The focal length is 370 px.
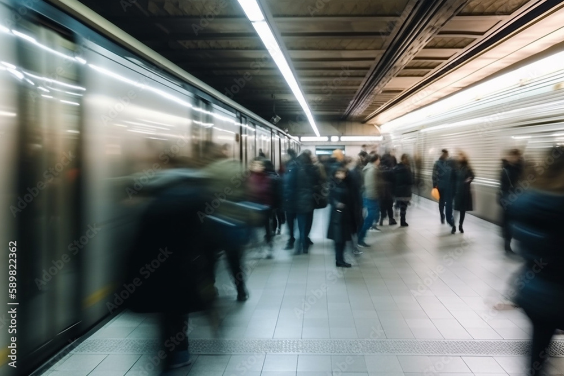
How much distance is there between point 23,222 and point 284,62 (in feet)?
20.3

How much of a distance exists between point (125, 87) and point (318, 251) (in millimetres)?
4771

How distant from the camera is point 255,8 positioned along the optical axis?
4.57 m

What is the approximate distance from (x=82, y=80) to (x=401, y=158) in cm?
813

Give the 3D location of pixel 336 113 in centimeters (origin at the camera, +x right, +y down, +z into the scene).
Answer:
(310, -424, 2105)

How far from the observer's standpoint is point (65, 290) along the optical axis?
2779 millimetres

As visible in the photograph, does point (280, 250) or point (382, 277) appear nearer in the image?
point (382, 277)

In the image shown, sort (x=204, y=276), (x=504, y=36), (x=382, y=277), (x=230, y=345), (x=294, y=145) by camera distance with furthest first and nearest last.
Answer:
1. (x=294, y=145)
2. (x=504, y=36)
3. (x=382, y=277)
4. (x=230, y=345)
5. (x=204, y=276)

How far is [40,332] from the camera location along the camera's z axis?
257cm

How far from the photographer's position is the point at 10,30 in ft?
7.49

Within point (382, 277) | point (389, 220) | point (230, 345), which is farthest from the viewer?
point (389, 220)

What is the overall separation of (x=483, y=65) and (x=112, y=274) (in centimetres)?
1029

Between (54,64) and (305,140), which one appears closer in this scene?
(54,64)

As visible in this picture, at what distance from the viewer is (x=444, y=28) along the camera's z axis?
271 inches

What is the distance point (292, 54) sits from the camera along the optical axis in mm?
8781

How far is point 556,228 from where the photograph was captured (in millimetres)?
2156

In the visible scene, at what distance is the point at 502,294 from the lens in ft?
15.8

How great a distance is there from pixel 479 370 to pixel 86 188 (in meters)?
3.55

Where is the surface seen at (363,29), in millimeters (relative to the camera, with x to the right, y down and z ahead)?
(1571, -3066, 7129)

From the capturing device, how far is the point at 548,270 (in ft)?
7.32

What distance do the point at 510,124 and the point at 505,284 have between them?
16.0ft

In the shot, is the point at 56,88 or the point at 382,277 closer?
the point at 56,88

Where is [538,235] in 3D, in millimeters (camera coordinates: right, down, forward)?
(1547, 285, 2227)
